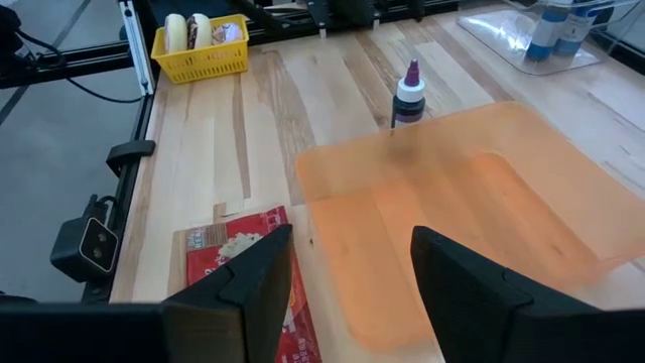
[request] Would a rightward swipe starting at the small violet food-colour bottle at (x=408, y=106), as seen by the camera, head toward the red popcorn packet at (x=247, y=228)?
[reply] no
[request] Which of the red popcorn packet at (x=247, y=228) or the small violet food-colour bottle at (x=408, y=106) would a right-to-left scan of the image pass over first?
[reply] the small violet food-colour bottle
